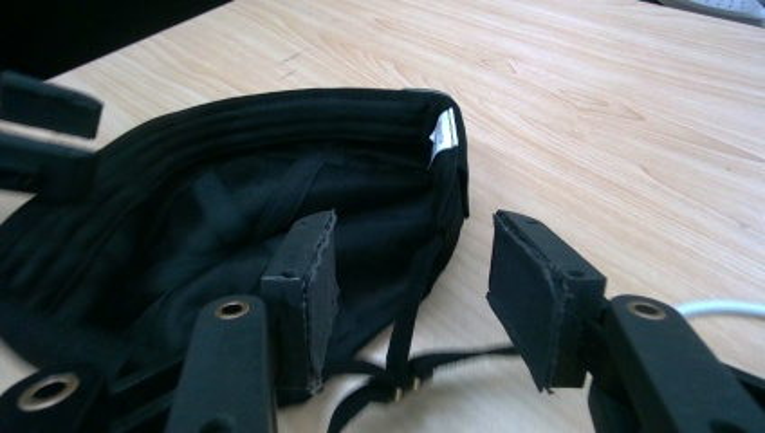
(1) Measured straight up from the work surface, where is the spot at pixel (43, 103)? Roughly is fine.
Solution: Its height is 69 mm.
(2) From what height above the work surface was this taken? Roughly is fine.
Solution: The camera is at 175 mm.
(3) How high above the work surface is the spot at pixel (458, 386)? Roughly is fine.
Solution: It's 0 mm up.
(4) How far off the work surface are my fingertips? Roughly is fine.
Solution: The tips are 84 mm up.
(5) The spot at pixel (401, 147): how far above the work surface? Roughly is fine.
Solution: It's 24 mm up.
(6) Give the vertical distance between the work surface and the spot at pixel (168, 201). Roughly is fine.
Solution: Its height is 23 mm.
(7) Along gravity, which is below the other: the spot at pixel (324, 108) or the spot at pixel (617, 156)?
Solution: The spot at pixel (617, 156) is lower.
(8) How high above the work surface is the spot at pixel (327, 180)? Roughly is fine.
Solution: Its height is 33 mm.
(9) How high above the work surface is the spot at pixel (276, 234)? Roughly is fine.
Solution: Its height is 25 mm.
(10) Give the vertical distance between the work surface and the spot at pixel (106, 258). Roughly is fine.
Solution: It's 27 mm up.
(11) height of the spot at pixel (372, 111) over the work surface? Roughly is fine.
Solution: It's 41 mm up.
